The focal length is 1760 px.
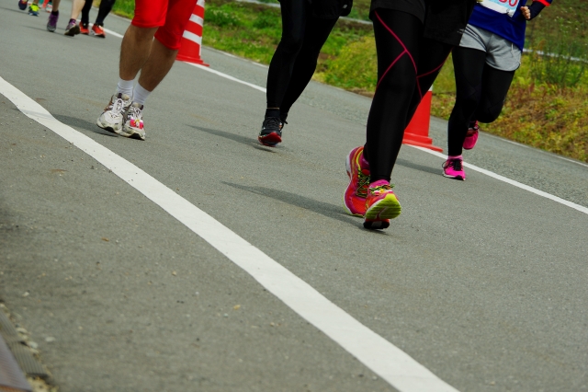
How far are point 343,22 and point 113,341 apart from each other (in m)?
44.7

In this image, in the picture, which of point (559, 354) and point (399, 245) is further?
point (399, 245)

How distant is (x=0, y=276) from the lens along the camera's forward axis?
191 inches

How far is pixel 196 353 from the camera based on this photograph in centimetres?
430

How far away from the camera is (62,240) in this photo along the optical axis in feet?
18.6

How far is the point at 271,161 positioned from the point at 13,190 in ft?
13.7

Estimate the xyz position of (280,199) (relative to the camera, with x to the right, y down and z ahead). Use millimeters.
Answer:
(-64, 15, 8455)

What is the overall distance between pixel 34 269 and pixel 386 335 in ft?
3.37

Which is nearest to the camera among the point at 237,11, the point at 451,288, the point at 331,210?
the point at 451,288

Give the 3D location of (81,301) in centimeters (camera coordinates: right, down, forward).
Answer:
(-57, 28, 469)

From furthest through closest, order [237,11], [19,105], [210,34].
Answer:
[237,11], [210,34], [19,105]

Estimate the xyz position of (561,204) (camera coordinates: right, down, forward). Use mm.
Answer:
(1830, 60, 12035)

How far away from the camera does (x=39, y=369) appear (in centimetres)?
386

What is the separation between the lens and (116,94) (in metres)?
9.90

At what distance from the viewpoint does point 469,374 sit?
184 inches

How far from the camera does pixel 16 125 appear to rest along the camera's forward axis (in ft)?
30.0

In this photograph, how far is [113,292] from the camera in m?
4.91

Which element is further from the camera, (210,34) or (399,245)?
(210,34)

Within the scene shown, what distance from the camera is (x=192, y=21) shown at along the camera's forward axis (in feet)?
74.5

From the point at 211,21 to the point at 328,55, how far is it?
603cm

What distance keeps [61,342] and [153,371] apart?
0.27 meters

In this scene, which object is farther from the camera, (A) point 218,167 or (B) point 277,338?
(A) point 218,167

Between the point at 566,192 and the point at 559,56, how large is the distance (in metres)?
10.8
